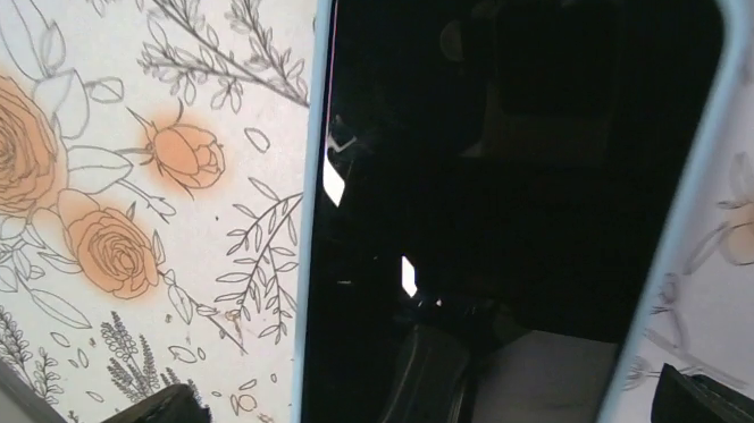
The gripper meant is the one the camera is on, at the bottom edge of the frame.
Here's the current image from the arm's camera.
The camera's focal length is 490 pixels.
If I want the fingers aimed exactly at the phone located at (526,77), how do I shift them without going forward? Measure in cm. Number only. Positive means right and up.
1.6, 5.8

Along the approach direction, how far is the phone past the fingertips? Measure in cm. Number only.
2.9

